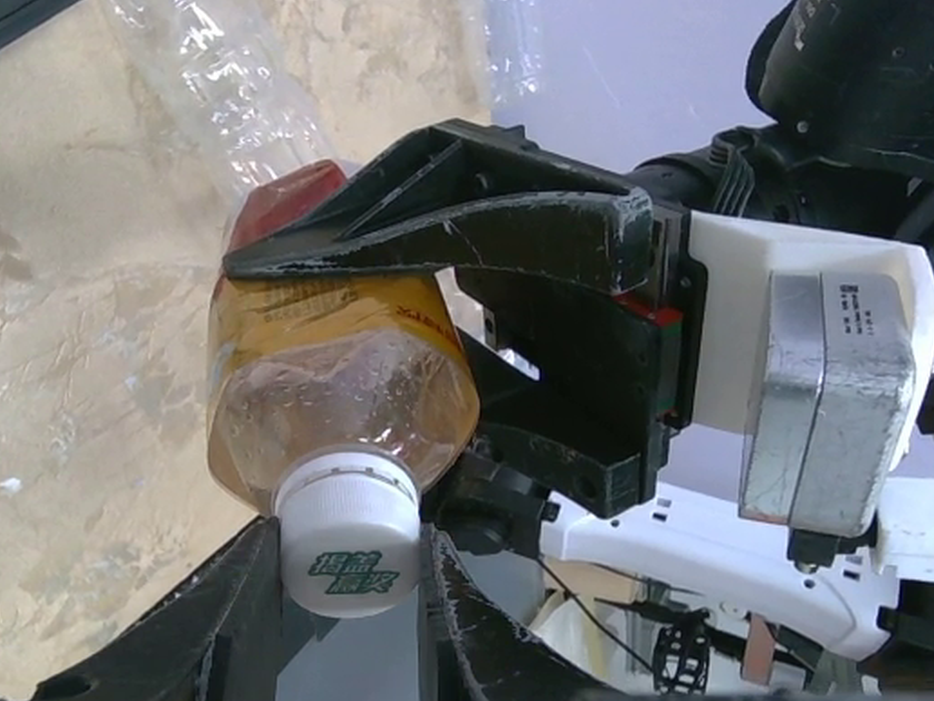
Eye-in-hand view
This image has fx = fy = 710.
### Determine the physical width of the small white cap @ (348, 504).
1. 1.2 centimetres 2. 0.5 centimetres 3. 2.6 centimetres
3

